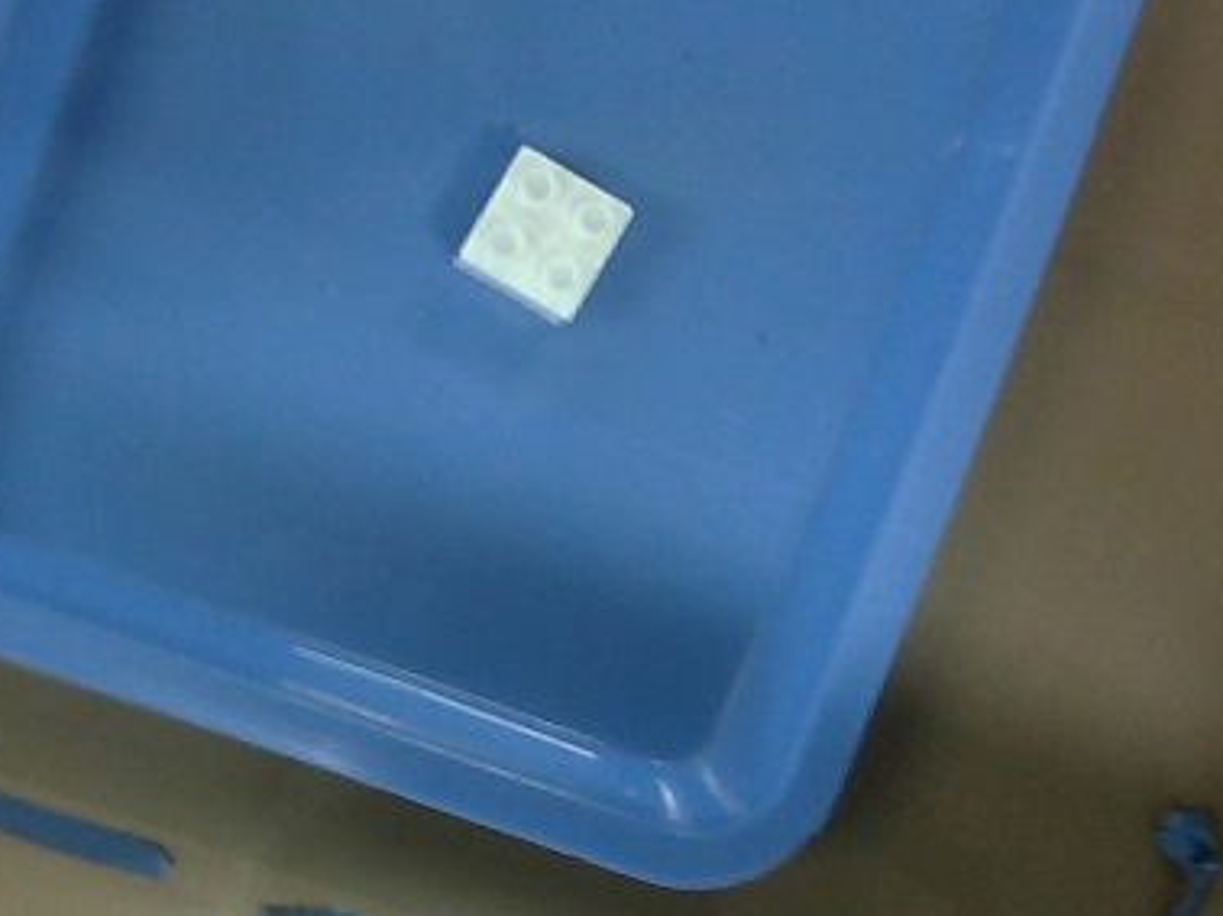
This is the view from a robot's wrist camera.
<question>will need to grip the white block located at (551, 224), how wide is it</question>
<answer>34 mm</answer>
